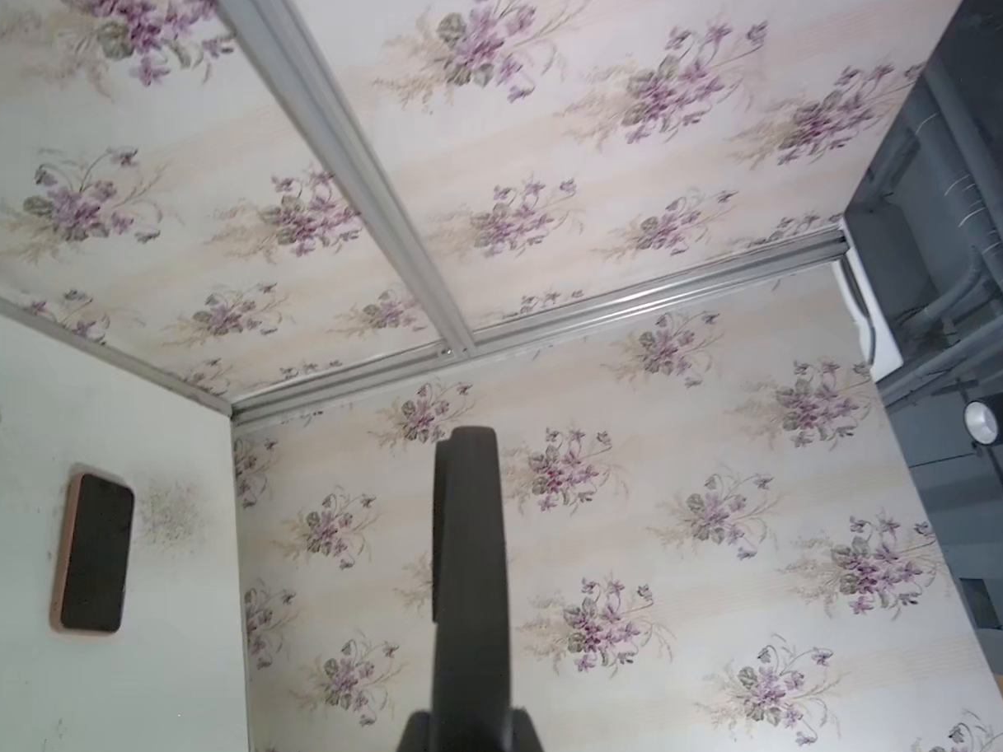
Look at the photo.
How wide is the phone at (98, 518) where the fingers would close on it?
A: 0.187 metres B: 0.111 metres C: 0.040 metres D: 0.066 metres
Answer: D: 0.066 metres
